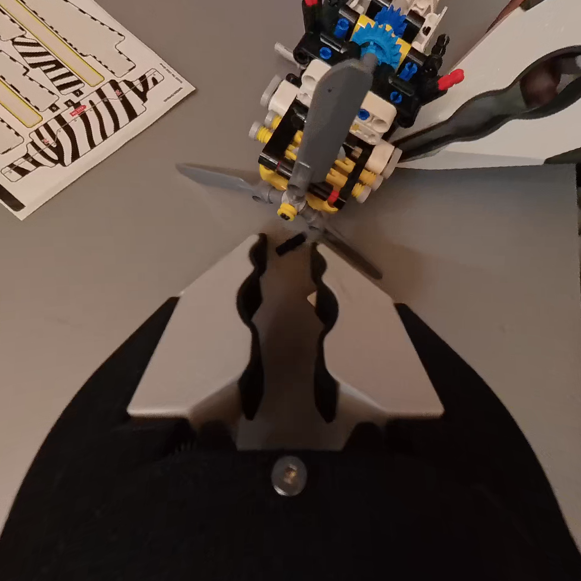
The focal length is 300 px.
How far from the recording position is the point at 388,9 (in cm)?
11.3

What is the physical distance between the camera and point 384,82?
113mm

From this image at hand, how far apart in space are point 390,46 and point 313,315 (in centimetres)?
11.8

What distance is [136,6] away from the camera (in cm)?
15.8

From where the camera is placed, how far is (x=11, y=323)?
0.411 ft

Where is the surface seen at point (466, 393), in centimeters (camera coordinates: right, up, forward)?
(4.0, -2.3, 6.9)

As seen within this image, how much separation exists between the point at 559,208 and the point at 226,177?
22.2 cm

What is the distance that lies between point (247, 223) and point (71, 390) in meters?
0.10

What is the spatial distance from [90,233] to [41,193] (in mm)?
28

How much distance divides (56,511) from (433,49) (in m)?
0.19

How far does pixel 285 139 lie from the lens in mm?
119

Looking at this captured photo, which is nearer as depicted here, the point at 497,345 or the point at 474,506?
the point at 474,506

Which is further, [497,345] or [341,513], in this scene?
[497,345]

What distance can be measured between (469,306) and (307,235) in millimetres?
102

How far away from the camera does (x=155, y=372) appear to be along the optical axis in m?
0.07

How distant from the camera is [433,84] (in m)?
0.11

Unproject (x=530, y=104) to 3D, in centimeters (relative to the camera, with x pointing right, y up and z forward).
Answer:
(13.2, 10.2, 15.6)

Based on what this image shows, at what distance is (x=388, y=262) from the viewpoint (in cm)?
16.6

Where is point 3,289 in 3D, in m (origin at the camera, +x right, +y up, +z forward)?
(-0.119, 0.001, 0.126)

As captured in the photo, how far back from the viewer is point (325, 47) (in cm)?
11.0
